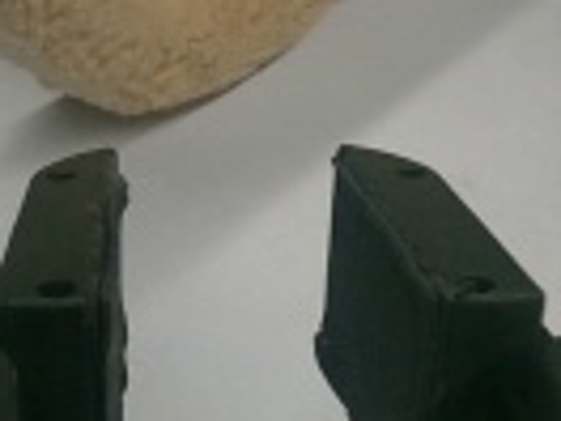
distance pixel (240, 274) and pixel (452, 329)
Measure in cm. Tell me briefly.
Taking depth into account, pixel (240, 274) and pixel (452, 329) are 11.1 cm apart.

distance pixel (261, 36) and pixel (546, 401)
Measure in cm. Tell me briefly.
Taking depth into account, pixel (261, 36) and pixel (546, 401) are 14.0 cm apart.

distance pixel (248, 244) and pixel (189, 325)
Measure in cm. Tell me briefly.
Taking depth into account, pixel (248, 244) and pixel (189, 325) are 2.5 cm apart.

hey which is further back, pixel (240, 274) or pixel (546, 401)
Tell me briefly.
Of pixel (240, 274) and pixel (546, 401), the one with the larger depth is pixel (240, 274).

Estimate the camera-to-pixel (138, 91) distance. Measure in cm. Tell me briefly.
Pixel (138, 91) appears at a camera distance of 18.4 cm.

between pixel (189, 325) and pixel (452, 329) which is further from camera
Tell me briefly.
From the camera's viewpoint, the farther of pixel (189, 325) and pixel (452, 329) is pixel (189, 325).

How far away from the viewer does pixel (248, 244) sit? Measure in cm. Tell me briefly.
Pixel (248, 244) sits 19.5 cm from the camera.

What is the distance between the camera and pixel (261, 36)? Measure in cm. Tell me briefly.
From the lens, pixel (261, 36) is about 20.4 cm away.

